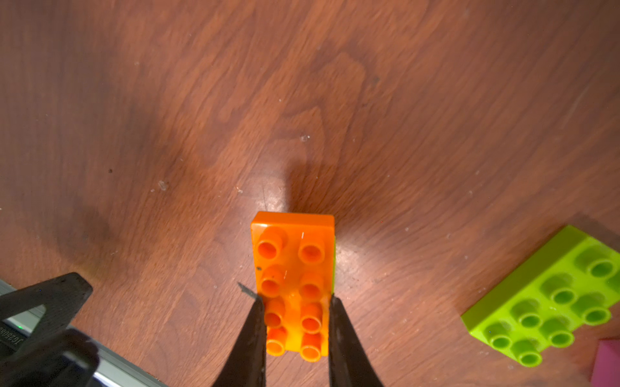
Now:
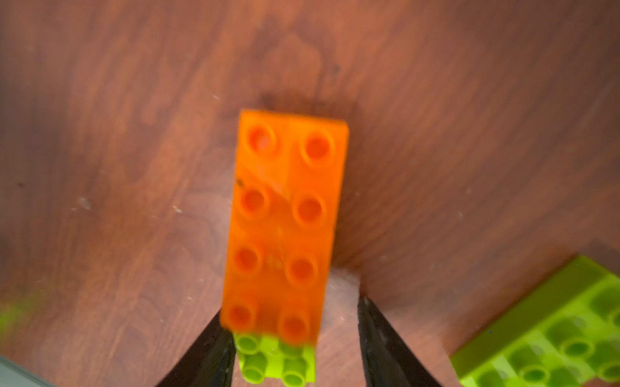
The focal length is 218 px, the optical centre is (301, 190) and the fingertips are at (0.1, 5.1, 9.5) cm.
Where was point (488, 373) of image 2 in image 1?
[493, 325]
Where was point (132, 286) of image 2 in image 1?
[192, 256]
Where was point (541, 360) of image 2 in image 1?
[536, 310]
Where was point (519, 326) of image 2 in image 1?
[518, 284]
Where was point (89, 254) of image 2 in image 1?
[159, 229]
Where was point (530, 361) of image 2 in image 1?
[527, 310]
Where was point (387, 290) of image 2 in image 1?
[410, 256]
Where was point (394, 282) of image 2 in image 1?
[415, 250]
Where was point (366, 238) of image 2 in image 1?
[393, 212]
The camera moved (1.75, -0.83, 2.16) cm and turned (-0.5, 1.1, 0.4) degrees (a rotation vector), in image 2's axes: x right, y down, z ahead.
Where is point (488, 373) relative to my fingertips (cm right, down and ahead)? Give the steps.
Match in image 1: (493, 325)
Lens distortion: small
Without the rotation = (493, 325) rotated by (0.5, -1.1, -0.4) degrees = (486, 319)
Parallax in y = 319 - 373 = -54 px
Pixels from centre = 319 - 190 = 129 px
Depth = (focal length * move down - pixels from centre * move ahead) / parallax = (218 * (-0.83) - 129 * 2.16) / (-54) = (-180.94 - 278.64) / (-54) = -459.58 / (-54) = 8.5 cm
Right of the camera: about 7.4 cm
Down from the camera: about 6.7 cm
Offset = (right, down, depth) - fingertips = (7.4, 6.7, 8.5) - (0.1, 5.1, 9.5) = (7.3, 1.6, -1.0) cm
Between the fingers? no
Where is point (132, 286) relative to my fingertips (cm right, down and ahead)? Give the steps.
Match in image 1: (192, 256)
Lens distortion: small
Without the rotation = (192, 256) rotated by (0.5, -1.1, -0.4) degrees = (187, 255)
Parallax in x = 187 - 132 = 55 px
Pixels from centre = 187 - 301 = -114 px
Depth = (focal length * move right - pixels from centre * move ahead) / parallax = (218 * 1.75 - (-114) * 2.16) / 55 = (381.5 - (-246.24)) / 55 = 627.74 / 55 = 11.4 cm
Right of the camera: about -8.9 cm
Down from the camera: about 4.7 cm
Offset = (right, down, depth) - fingertips = (-8.9, 4.7, 11.4) - (0.1, 5.1, 9.5) = (-9.0, -0.4, 1.9) cm
Between the fingers? no
